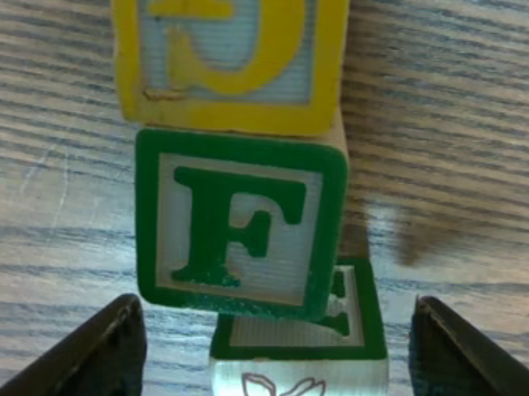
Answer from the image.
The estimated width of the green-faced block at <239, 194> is 2.9 cm.
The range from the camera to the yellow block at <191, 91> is 6.7 cm.
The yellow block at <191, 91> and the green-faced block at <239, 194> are 1.6 cm apart.
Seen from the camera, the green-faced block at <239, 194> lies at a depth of 7.1 cm.
